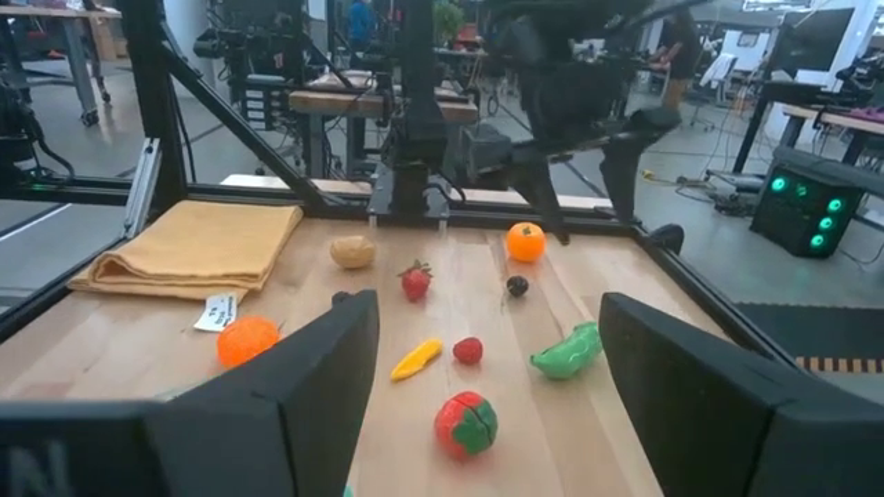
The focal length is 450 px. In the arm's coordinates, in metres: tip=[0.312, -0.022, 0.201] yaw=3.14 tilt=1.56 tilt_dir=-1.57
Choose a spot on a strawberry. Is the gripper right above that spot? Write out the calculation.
Strawberry: pixel (416, 276)
Going straight down, the gripper lands: below the image
Error right in the image ≈ -0.024 m
Error up in the image ≈ 0.360 m
Image right, in the arm's axes = (cos(yaw), sin(yaw)) = (cos(3.14), sin(3.14)) = (-1.000, 0.002)
Image up, in the arm's axes = (-sin(yaw), cos(yaw)) = (-0.002, -1.000)
Move = error right × image right + error up × image up = -0.024 × (-1.000, 0.002) + 0.360 × (-0.002, -1.000) = (0.023, -0.360) m
Goal = tip + move = (0.312, -0.022) + (0.023, -0.360) = (0.335, -0.382) m
Distance to move = √(0.023² + (-0.360)²) = 0.361 m
Lined up (within 0.02 m)? 0.361 ≥ 0.02, so no
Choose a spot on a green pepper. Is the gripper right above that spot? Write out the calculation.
Green pepper: pixel (572, 354)
Going straight down, the gripper lands: below the image
Error right in the image ≈ 0.124 m
Error up in the image ≈ 0.243 m
Image right, in the arm's axes = (cos(yaw), sin(yaw)) = (cos(3.14), sin(3.14)) = (-1.000, 0.002)
Image up, in the arm's axes = (-sin(yaw), cos(yaw)) = (-0.002, -1.000)
Move = error right × image right + error up × image up = 0.124 × (-1.000, 0.002) + 0.243 × (-0.002, -1.000) = (-0.124, -0.243) m
Goal = tip + move = (0.312, -0.022) + (-0.124, -0.243) = (0.188, -0.265) m
Distance to move = √((-0.124)² + (-0.243)²) = 0.273 m
Lined up (within 0.02 m)? 0.273 ≥ 0.02, so no
